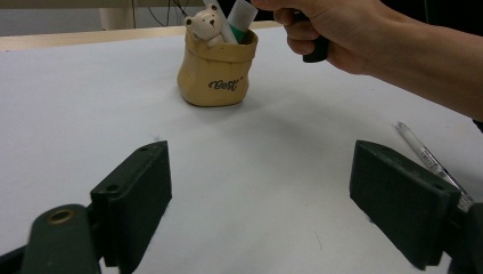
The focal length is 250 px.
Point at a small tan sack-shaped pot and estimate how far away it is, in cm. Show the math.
Location: (215, 66)
Opposite edges: (181, 67), (249, 68)
Apparent size = √((249 − 181)² + (68 − 67)²) = 68 px
Real size ≈ 7.3 cm
Depth = focal length × real size / apparent size = 250 × 7.3 / 68 = 26.8 cm
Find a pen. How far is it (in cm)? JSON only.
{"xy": [416, 145], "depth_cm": 29.6}
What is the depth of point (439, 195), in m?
0.064
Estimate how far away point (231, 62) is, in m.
0.251
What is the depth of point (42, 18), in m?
1.771
